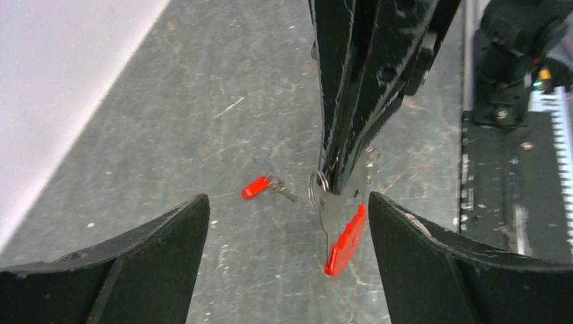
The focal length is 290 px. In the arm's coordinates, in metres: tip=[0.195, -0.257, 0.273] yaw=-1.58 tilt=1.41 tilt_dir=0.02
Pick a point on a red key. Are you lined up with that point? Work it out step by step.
Red key: pixel (259, 185)
Spot straight below the gripper: (335, 278)
Error right in the image ≈ -0.104 m
Error up in the image ≈ 0.139 m
Image right, in the arm's axes = (cos(yaw), sin(yaw)) = (cos(-1.58), sin(-1.58)) = (-0.009, -1.000)
Image up, in the arm's axes = (-sin(yaw), cos(yaw)) = (1.000, -0.009)
Move = error right × image right + error up × image up = -0.104 × (-0.009, -1.000) + 0.139 × (1.000, -0.009) = (0.140, 0.103) m
Goal = tip + move = (0.195, -0.257) + (0.140, 0.103) = (0.335, -0.154) m
Distance to move = √(0.140² + 0.103²) = 0.174 m
Lined up (within 0.02 m)? 0.174 ≥ 0.02, so no
